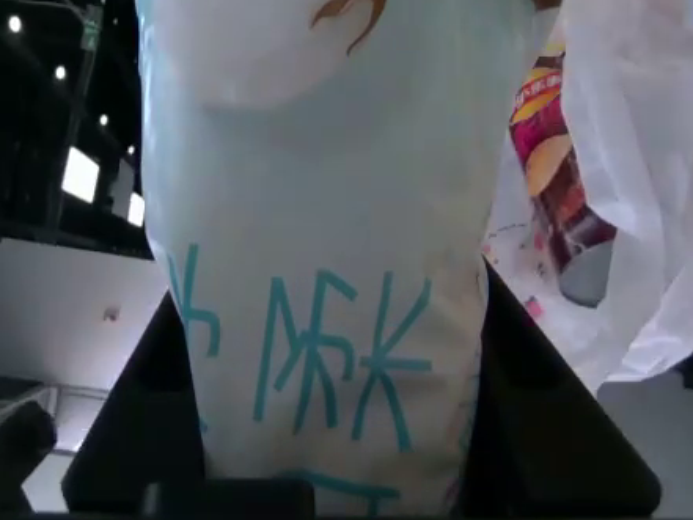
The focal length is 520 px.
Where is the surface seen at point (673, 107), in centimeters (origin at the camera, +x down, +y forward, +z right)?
(-7.0, 25.3, 15.0)

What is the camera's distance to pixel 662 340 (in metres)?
0.276

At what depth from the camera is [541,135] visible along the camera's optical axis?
0.373 meters

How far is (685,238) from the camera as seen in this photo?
260 mm

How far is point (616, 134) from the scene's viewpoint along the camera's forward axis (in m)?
0.252

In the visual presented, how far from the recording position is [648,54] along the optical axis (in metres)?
0.254

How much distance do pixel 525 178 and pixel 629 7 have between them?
0.466 feet

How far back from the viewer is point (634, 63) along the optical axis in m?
0.253

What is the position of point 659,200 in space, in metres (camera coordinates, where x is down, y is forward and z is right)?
(-0.028, 0.256, 0.145)

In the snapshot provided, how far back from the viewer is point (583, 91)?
255 millimetres

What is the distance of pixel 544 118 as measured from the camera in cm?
37.5

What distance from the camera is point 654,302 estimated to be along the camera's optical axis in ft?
0.843

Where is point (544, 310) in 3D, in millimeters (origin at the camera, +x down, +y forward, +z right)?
(33, 350, 127)

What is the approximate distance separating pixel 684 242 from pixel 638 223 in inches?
0.89
